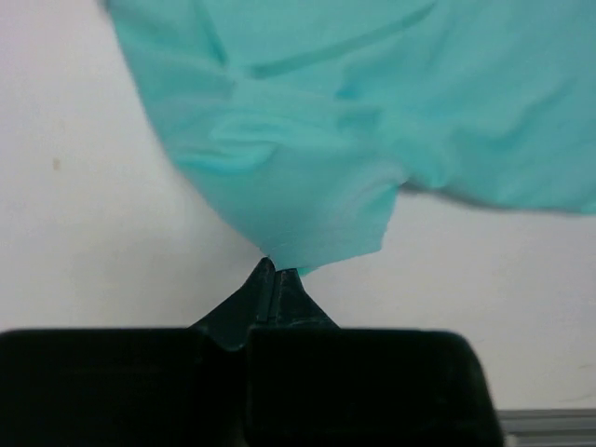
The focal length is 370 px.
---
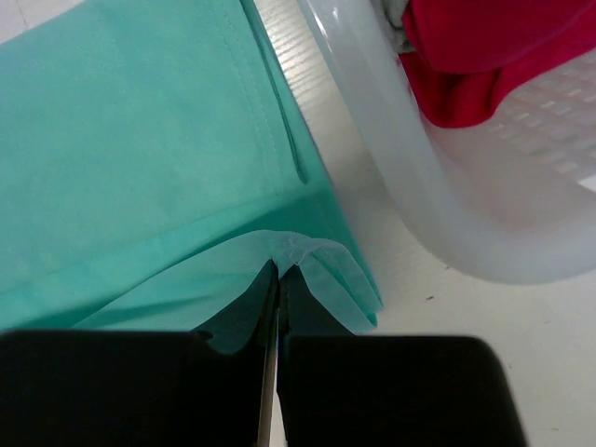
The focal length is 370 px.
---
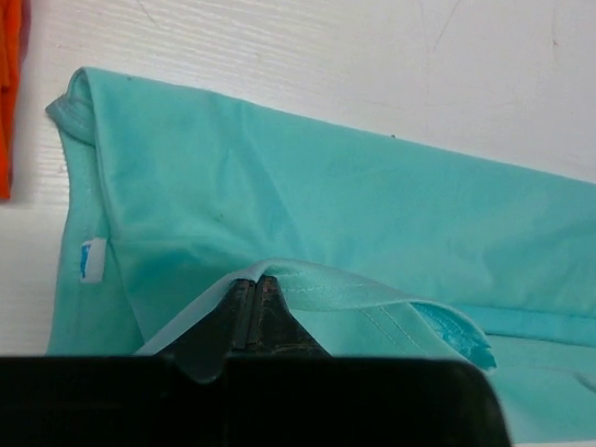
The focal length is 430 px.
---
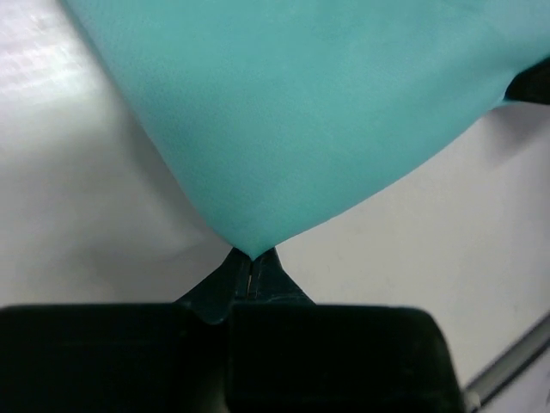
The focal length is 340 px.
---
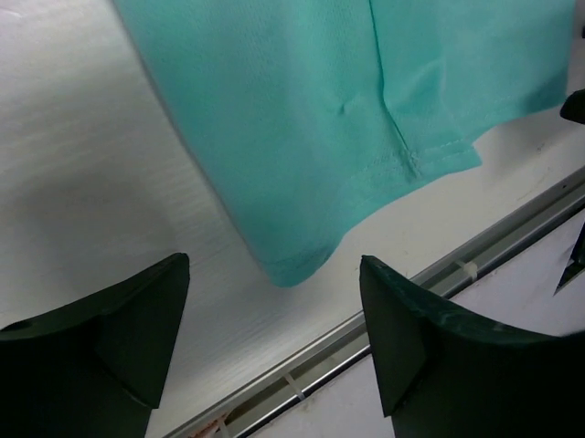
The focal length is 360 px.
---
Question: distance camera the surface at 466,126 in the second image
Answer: Close to 157 millimetres.

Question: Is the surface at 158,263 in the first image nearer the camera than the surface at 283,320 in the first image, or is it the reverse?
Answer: It looks like the surface at 283,320 in the first image is nearer.

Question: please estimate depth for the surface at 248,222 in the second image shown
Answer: I'd estimate 206 millimetres.

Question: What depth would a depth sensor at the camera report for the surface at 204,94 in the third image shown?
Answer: I'd say 260 millimetres.

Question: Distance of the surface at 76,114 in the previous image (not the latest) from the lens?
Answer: 121 millimetres.

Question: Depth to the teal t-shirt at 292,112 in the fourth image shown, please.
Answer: Looks like 145 millimetres.

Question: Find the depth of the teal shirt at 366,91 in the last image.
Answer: Approximately 154 millimetres.

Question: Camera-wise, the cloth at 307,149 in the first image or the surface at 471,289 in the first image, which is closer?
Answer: The cloth at 307,149 in the first image, by the look of it.

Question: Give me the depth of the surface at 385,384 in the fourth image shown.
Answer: It's 30 millimetres away.

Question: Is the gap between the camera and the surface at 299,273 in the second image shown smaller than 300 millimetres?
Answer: yes

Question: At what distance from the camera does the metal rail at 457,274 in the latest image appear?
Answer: About 269 millimetres.

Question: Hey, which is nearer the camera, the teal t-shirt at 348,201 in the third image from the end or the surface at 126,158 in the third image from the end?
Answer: It's the surface at 126,158 in the third image from the end.

